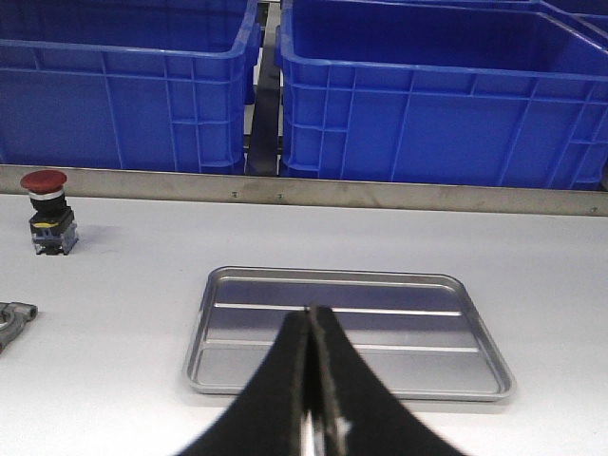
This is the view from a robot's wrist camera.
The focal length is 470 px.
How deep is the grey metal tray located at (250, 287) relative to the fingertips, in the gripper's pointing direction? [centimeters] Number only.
28.3
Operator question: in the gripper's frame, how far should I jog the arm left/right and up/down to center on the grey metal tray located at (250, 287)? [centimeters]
5.2 to the left, 14.1 down
